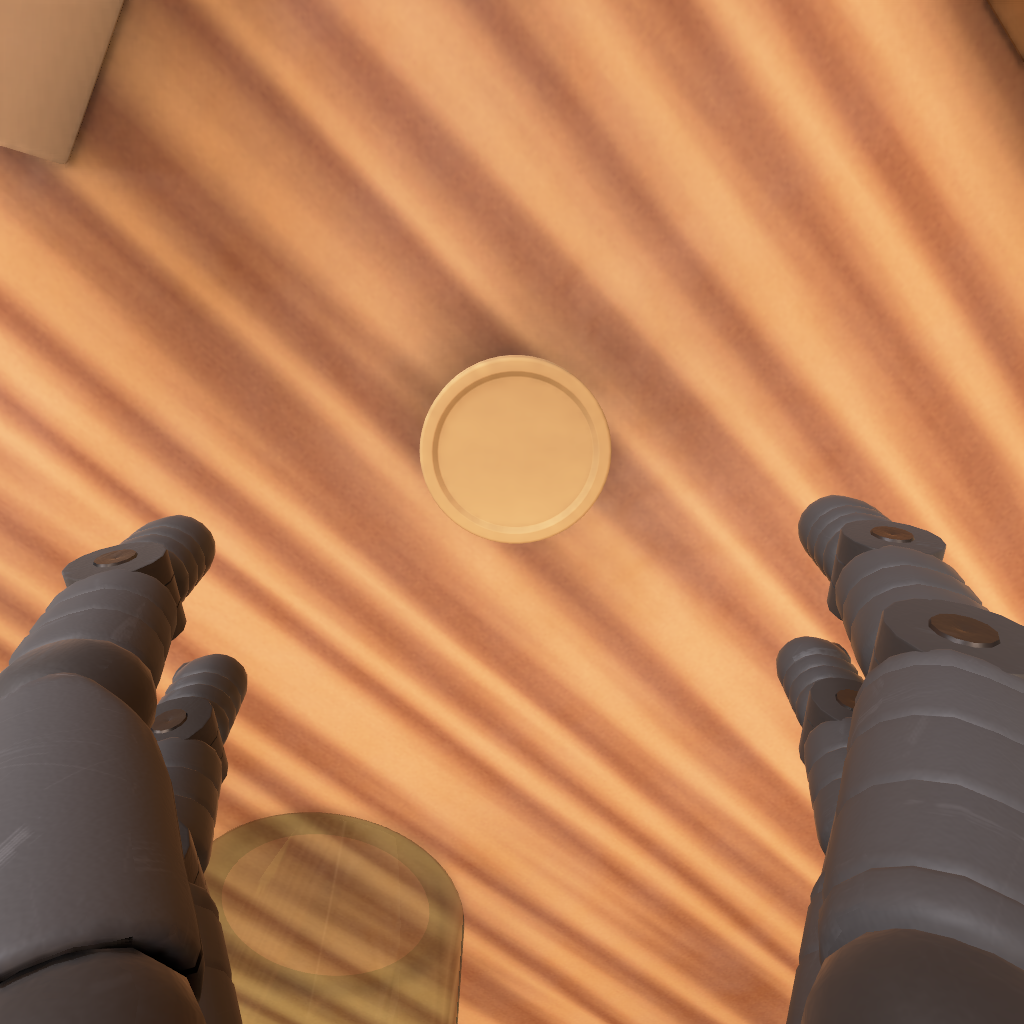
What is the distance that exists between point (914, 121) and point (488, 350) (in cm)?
19.4

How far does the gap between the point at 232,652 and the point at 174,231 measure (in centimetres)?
21.0

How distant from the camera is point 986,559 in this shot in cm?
29.5

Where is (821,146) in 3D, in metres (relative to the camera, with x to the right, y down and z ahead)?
(0.126, -0.149, 0.229)

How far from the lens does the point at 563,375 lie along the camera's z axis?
20.6 cm

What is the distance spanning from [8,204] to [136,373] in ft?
0.256

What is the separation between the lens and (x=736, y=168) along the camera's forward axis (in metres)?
0.231

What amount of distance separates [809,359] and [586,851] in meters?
0.324

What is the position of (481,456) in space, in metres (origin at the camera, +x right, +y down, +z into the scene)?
(-0.012, -0.022, 0.218)

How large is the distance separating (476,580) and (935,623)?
0.237 metres

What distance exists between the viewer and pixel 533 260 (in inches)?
9.55

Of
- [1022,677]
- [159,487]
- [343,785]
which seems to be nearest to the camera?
[1022,677]

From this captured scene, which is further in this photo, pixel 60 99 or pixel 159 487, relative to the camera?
pixel 159 487

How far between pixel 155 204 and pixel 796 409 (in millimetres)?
296

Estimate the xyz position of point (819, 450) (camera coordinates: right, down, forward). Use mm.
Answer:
(150, -30, 273)

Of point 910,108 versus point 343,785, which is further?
point 343,785

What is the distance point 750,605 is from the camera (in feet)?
0.996

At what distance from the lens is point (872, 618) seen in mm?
83

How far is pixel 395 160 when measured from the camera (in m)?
0.229

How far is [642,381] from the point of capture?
0.857ft

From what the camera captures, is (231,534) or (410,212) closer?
(410,212)

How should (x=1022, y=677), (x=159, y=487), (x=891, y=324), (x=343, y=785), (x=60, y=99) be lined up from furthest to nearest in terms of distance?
(x=343, y=785) > (x=159, y=487) > (x=891, y=324) > (x=60, y=99) > (x=1022, y=677)

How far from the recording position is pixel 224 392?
0.261 metres
